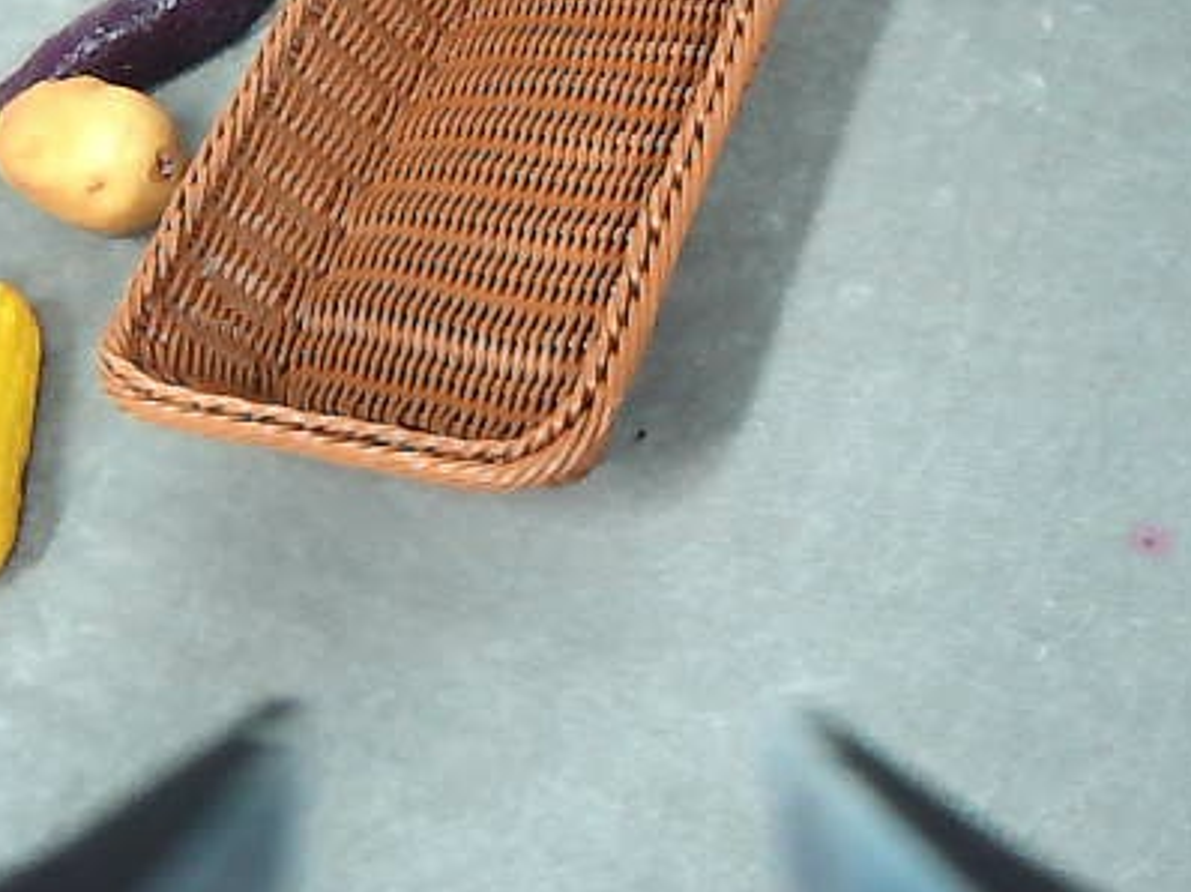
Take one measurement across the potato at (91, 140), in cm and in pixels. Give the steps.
Actual size: about 5.7 cm
Edges: (54, 215), (117, 89)
Size in pixels = sqrt((117 - 54)^2 + (215 - 89)^2) = 141 px
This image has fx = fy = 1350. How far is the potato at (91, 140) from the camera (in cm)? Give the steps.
Distance from the camera = focal length * actual size / size in pixels = 1350 * 5.7 / 141 = 54.6 cm
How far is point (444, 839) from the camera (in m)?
0.41
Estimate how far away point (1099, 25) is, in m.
0.47
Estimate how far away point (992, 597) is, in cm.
38.9
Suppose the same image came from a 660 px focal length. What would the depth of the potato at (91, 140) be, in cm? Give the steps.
Distance from the camera = focal length * actual size / size in pixels = 660 * 5.7 / 141 = 26.7 cm
